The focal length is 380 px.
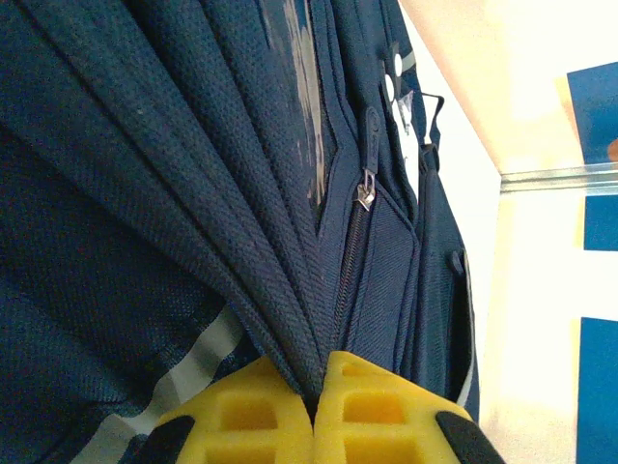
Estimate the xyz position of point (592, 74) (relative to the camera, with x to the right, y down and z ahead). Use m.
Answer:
(0.336, -0.186, 0.447)

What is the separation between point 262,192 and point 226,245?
1.2cm

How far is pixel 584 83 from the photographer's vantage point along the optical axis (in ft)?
1.517

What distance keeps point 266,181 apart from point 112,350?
0.062 m

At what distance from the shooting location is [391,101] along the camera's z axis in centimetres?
27.3

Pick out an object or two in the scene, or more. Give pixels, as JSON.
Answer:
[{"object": "student bag", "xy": [145, 192]}]

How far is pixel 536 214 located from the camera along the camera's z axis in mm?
689

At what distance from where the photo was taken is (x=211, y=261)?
0.067m

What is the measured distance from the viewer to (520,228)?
0.697 m

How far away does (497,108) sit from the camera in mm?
541

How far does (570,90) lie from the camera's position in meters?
0.478

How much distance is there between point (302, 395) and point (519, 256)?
28.44 inches

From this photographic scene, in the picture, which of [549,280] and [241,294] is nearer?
[241,294]

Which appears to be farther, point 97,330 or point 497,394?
point 497,394

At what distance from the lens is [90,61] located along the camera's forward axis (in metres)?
0.057

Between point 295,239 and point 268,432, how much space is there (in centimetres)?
3.4

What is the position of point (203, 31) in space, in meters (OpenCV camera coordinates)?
(-0.018, -0.034, 0.064)

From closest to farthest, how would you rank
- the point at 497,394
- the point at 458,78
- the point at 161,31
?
the point at 161,31, the point at 458,78, the point at 497,394
